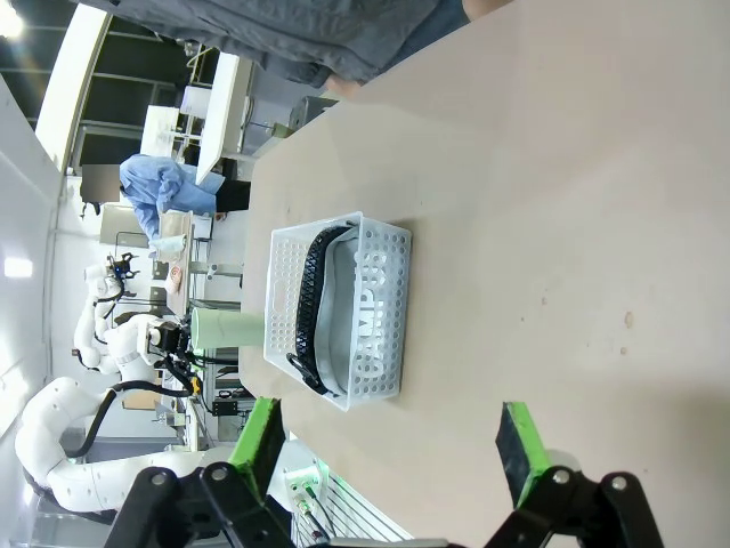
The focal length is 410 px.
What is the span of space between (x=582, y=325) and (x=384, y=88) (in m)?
0.42

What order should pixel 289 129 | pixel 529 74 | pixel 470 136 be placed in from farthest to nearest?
pixel 289 129 → pixel 470 136 → pixel 529 74

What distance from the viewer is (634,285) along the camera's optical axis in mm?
247

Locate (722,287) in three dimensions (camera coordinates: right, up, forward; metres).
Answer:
(0.224, -0.003, 0.190)

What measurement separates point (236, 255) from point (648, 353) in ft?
14.11

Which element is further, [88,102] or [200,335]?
[88,102]

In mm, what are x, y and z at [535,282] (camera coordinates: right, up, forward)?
(140, -1, 323)

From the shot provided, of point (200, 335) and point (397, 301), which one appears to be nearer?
point (397, 301)

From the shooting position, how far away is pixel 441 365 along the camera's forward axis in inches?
16.25

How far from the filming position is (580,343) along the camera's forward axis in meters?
0.28

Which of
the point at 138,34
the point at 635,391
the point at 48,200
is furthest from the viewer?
the point at 138,34

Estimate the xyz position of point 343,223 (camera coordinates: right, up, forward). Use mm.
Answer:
(-24, 65, 453)

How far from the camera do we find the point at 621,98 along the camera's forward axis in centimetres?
25.3

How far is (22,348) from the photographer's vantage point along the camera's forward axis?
10.717 ft

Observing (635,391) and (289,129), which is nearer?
(635,391)

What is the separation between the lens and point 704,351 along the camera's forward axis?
19.8cm

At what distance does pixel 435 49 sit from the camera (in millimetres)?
449

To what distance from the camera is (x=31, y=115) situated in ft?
11.33

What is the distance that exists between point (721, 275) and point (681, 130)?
103 mm

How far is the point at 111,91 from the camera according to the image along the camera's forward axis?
4.09m

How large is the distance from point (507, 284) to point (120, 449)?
5.43 m

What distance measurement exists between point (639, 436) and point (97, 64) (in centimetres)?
585.7

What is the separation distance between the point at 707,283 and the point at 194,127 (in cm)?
474.9
